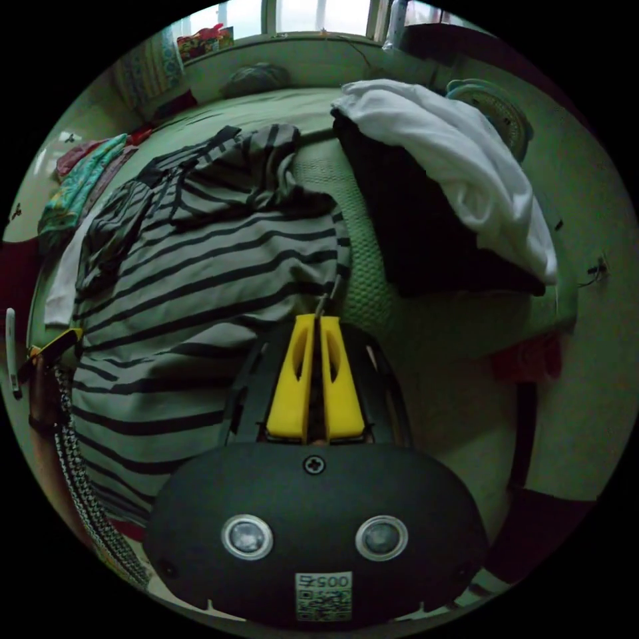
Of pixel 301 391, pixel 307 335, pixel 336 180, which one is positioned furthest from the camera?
pixel 336 180

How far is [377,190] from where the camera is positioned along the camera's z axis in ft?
0.460

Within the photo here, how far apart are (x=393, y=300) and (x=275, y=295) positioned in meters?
0.116

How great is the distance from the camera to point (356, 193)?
212 mm

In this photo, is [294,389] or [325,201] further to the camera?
[325,201]

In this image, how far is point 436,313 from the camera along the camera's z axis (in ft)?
0.597

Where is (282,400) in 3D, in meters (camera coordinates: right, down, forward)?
(-0.015, 0.030, 0.069)

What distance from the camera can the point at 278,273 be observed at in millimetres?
174

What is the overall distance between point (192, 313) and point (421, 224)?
0.221 meters

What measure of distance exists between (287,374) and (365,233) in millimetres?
181

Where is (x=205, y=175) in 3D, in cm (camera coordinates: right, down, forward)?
(-17.5, -22.6, 19.7)

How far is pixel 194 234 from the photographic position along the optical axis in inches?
7.57

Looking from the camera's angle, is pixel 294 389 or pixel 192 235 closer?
pixel 294 389

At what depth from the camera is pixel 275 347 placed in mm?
91

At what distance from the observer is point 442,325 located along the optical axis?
18.8cm

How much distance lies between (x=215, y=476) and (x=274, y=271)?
0.168m

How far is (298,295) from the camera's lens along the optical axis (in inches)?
6.78

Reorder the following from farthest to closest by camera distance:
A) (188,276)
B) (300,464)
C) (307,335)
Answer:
(188,276) > (307,335) > (300,464)

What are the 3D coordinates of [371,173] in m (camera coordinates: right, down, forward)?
(0.050, -0.145, 0.142)

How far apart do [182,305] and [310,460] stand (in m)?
0.203

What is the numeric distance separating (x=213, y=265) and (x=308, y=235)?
0.358ft

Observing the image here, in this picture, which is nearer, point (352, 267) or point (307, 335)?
point (307, 335)

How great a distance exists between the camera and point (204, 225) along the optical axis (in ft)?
0.645
